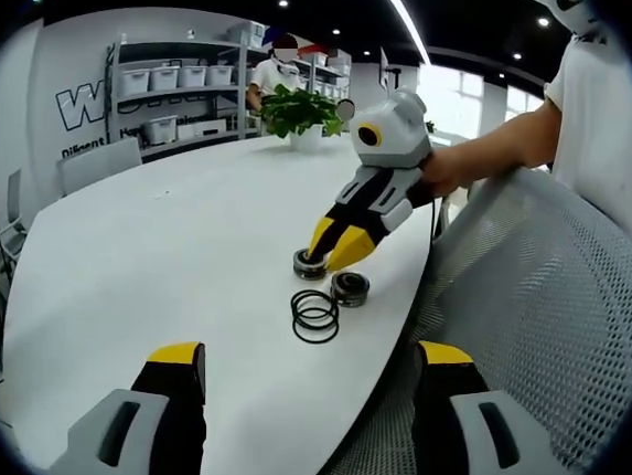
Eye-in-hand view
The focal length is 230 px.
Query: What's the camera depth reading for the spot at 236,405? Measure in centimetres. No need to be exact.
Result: 14
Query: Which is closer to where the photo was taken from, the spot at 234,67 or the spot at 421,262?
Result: spot at 421,262
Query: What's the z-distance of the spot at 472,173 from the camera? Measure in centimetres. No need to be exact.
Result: 24
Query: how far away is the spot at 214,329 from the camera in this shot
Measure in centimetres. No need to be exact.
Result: 20
